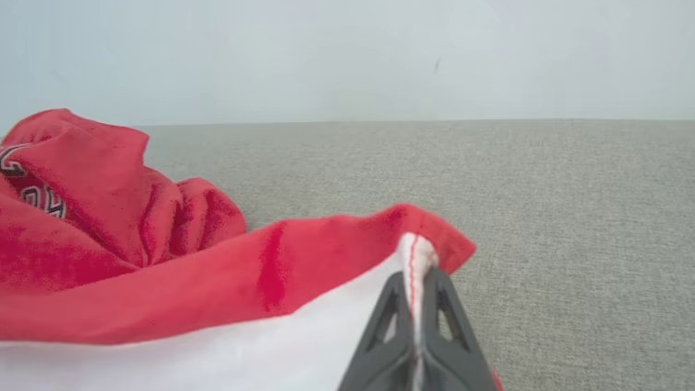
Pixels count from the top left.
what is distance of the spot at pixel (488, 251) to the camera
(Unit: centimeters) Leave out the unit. 21.6
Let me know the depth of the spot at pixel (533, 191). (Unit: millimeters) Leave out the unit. 255
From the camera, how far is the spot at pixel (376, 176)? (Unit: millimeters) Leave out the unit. 305
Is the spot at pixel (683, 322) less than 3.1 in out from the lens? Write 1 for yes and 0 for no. 0
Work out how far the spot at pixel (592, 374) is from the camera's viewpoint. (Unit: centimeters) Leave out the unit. 14.8
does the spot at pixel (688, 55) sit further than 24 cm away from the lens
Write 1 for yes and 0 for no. 1
